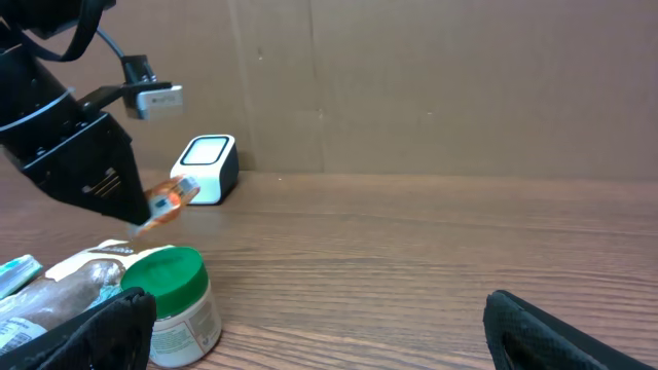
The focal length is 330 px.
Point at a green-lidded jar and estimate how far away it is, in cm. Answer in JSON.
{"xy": [170, 273], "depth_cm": 27.4}
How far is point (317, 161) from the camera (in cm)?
65.6
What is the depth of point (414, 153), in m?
0.601
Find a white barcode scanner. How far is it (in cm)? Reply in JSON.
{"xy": [207, 162], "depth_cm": 56.5}
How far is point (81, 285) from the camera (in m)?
0.354
